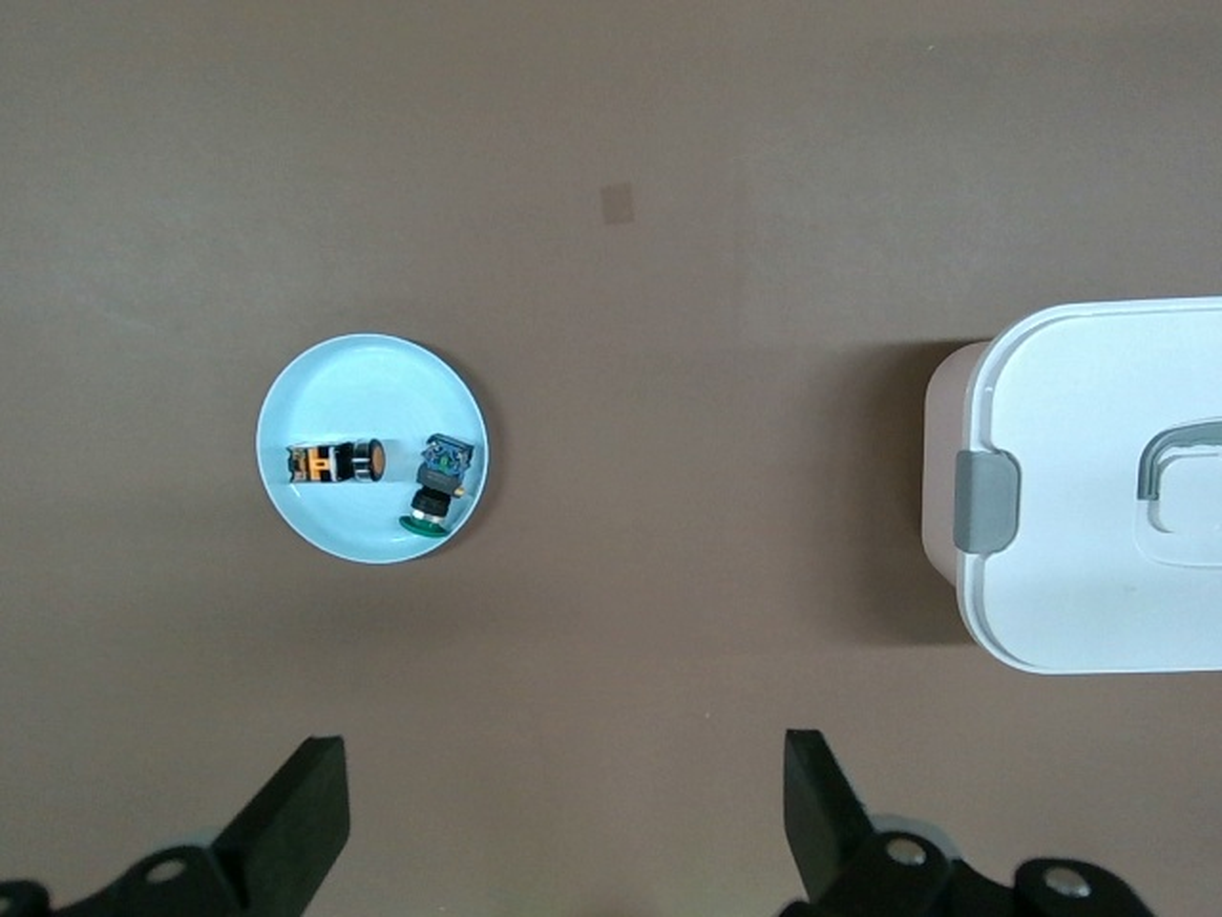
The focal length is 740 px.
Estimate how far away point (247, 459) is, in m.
0.606
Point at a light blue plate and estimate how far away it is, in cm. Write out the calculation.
Pixel: (358, 386)
Opposite edges: (256, 448), (487, 448)
Size in the image = 487 − 256 = 231 px
Actual size ≈ 18.5 cm
Depth = focal length × actual size ÷ size in the image = 740 × 18.5 ÷ 231 = 59.3 cm
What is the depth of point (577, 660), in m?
0.632
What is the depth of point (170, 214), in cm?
57.7
